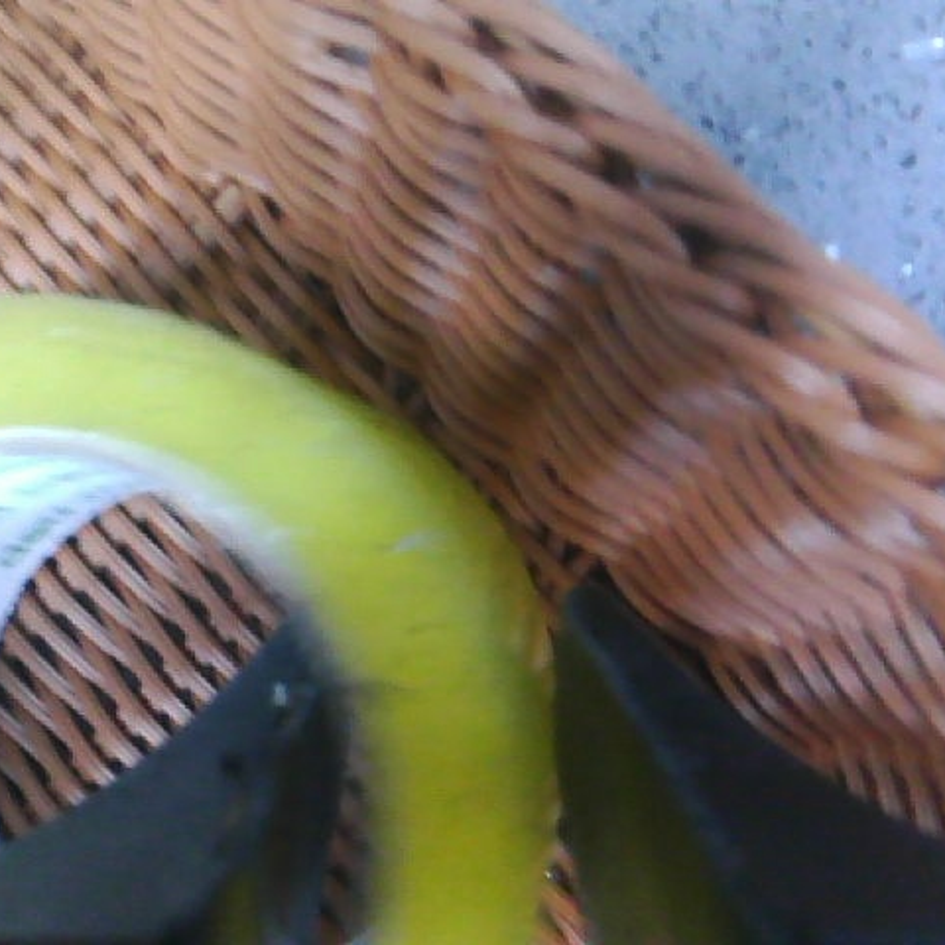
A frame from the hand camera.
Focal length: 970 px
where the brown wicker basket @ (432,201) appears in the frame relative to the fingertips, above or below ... above
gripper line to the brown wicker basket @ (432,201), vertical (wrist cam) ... 5.6 cm up
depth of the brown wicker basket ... 12.5 cm
